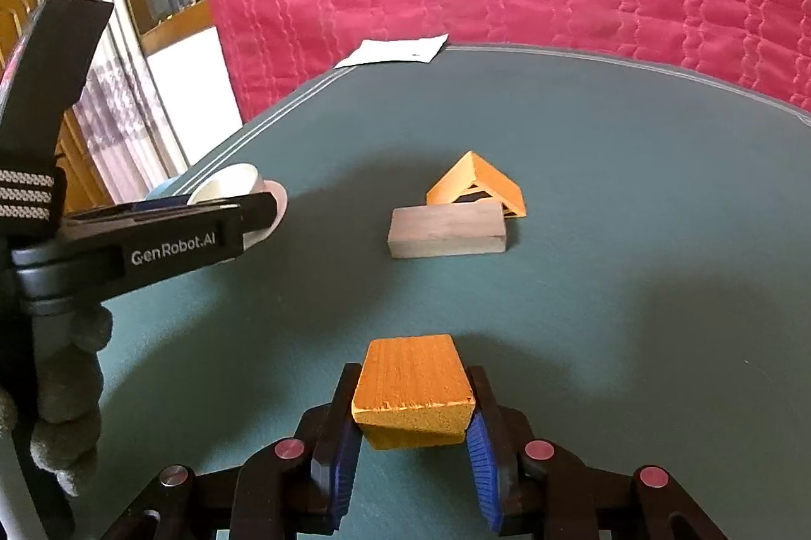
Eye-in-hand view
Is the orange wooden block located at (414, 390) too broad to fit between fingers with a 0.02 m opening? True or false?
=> True
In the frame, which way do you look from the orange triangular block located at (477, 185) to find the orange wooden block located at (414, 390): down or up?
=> down
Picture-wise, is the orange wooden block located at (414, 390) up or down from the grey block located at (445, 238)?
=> down
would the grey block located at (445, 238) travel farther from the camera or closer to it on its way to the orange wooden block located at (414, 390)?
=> closer
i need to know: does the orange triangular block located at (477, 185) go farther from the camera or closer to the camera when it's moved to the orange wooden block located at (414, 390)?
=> closer
